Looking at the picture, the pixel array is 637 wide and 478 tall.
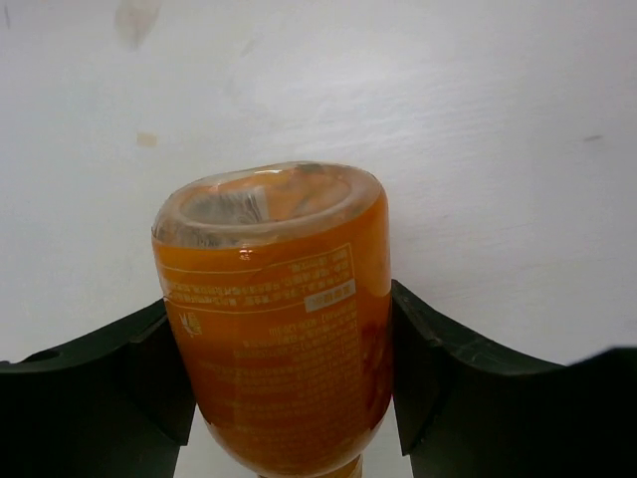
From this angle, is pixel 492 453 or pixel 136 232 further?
pixel 136 232

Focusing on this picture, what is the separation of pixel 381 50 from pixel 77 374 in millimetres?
201

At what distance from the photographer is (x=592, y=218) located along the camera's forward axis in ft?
0.68

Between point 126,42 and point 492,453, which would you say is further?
point 126,42

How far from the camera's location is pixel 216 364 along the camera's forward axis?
0.298 ft

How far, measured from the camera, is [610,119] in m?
0.20

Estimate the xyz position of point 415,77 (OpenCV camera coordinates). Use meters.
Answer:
(0.055, -0.087, 0.205)

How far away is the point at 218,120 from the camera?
0.704ft

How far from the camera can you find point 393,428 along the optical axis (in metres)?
0.23

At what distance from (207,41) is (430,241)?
16.3cm

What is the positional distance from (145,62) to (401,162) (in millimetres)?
151

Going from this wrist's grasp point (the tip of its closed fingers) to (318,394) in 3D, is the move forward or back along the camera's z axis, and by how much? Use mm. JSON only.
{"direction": "back", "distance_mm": 58}

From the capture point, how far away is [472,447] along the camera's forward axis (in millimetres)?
67

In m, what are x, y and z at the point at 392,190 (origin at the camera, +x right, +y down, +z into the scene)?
(0.045, -0.028, 0.213)

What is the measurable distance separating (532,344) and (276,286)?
0.20 m

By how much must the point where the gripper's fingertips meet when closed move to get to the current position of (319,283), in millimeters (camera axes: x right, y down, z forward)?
(7, -8, -64)

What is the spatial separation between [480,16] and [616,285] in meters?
0.16

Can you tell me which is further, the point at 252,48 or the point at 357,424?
the point at 252,48

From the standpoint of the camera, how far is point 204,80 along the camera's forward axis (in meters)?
0.21

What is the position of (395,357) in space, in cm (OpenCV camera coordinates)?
(2.6, 3.5, 12.0)

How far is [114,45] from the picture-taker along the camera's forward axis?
8.38 inches

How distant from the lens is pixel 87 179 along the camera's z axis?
8.82 inches

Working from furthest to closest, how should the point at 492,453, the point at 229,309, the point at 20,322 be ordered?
the point at 20,322 → the point at 229,309 → the point at 492,453

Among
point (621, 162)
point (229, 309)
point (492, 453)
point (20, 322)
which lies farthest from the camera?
point (20, 322)

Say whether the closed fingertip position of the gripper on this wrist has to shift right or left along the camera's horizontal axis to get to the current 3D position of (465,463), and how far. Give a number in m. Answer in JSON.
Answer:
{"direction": "right", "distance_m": 0.034}

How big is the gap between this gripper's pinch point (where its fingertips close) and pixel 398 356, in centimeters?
4.8

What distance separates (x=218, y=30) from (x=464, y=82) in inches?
5.26
